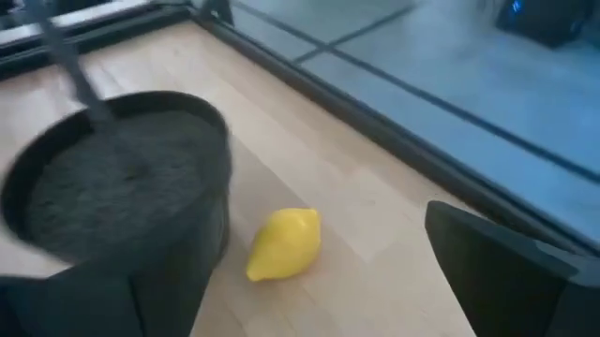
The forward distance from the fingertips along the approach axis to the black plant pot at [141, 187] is 7 centimetres.
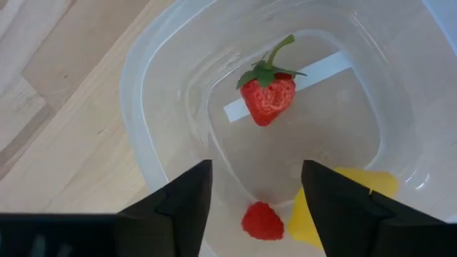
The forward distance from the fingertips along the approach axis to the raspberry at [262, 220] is 3 centimetres.
